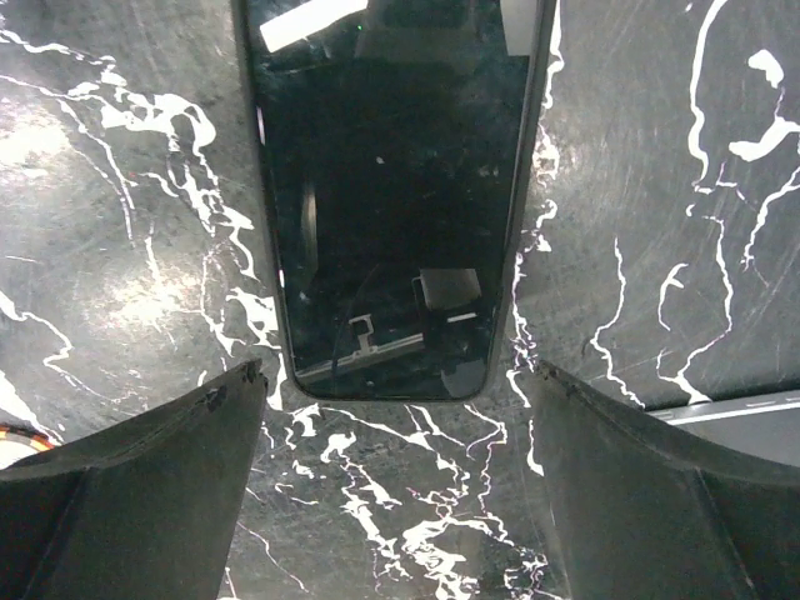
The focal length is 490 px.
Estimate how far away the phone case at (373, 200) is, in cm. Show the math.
Real span ≈ 7.1 cm
Endpoints: (268, 200), (513, 200)
Span in pixels = 513 − 268 = 245 px
Depth = focal length × real span ÷ span in pixels = 490 × 7.1 ÷ 245 = 14.2 cm
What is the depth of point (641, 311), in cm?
17.3
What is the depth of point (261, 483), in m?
0.230
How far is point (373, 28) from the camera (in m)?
0.120
